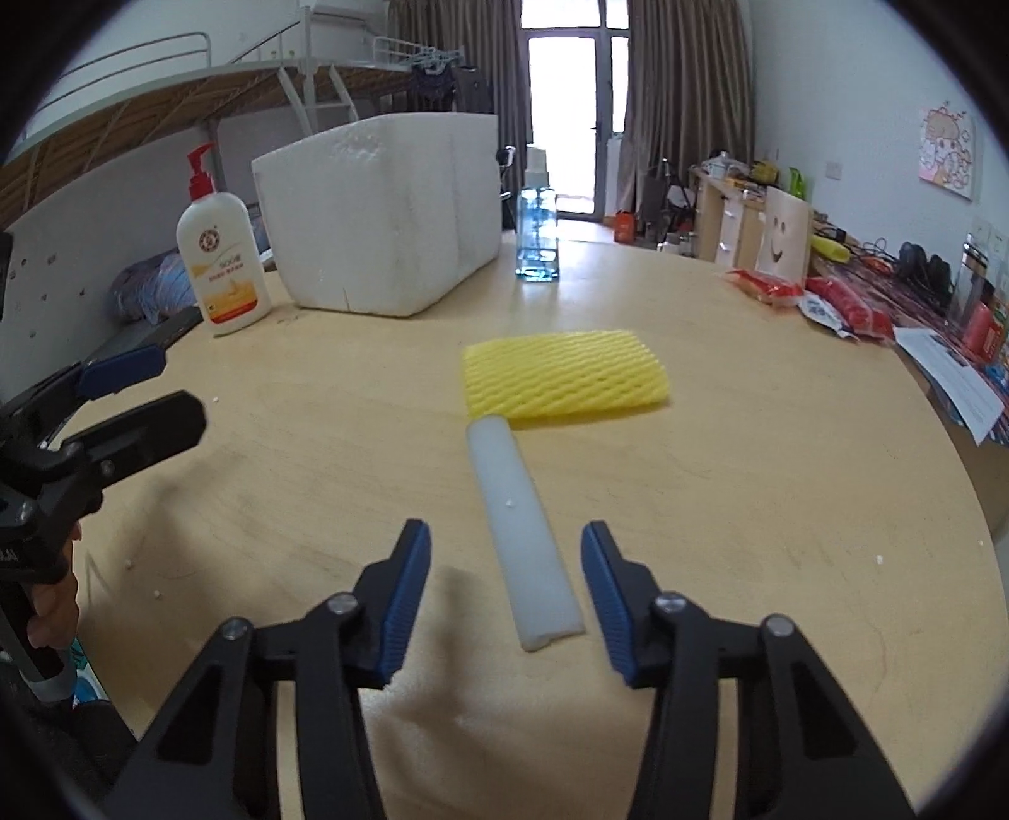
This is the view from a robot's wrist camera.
Order the white foam stick and the white foam box by distance to the camera: which is closest?
(A) the white foam stick
(B) the white foam box
A

The white foam stick — how wide is it in reality?
2.2cm.

If I drew a straight line from the white foam box at 385,215 to the lotion pump bottle at 220,264, how long would it be?
(A) 35.5cm
(B) 19.0cm
B

I want the one farther from the camera, the small blue spray bottle at 538,234 or the round wooden table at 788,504.
(A) the round wooden table
(B) the small blue spray bottle
B

